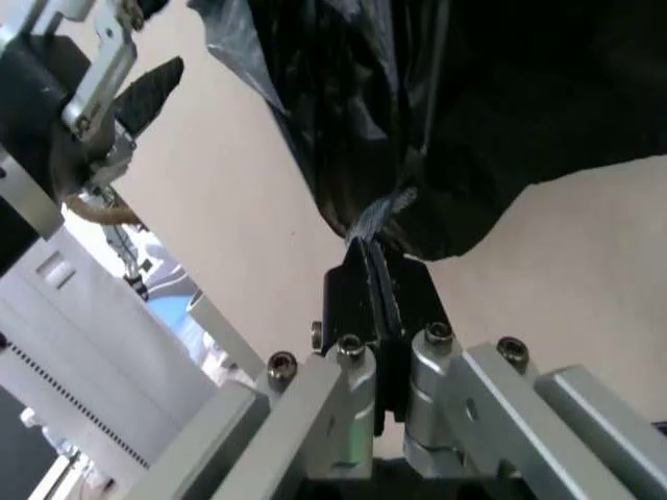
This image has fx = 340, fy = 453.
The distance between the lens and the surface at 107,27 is 146 mm.
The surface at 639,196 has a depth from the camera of 328 mm.
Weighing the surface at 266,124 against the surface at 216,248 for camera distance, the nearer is the surface at 266,124.
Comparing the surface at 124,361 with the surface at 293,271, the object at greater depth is the surface at 124,361.
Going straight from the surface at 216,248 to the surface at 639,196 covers 579 mm.
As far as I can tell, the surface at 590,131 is 262 mm from the camera.
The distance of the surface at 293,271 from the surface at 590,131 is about 411 mm.
